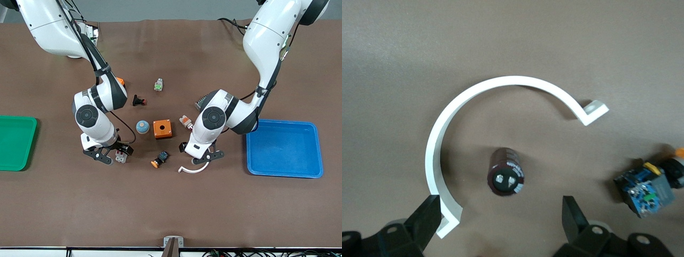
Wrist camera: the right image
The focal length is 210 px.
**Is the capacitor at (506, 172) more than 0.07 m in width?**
nope

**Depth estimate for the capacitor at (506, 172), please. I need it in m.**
0.159

